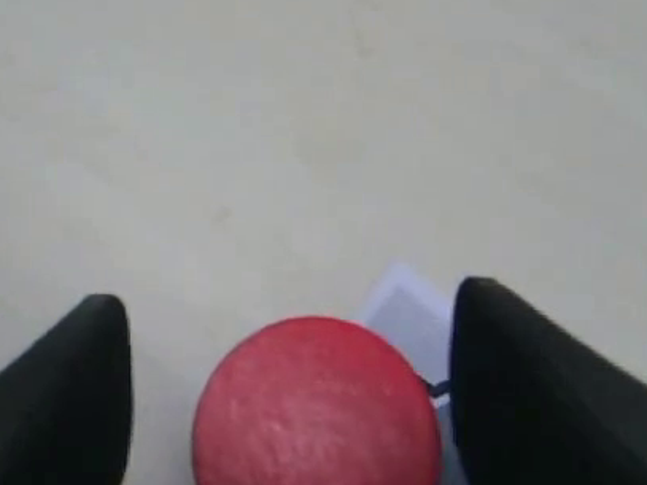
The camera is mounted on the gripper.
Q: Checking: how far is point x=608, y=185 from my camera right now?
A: About 18.0 cm
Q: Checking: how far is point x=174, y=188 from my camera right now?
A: About 18.6 cm
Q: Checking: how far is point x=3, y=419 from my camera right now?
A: About 8.0 cm
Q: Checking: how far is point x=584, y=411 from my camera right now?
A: About 8.2 cm
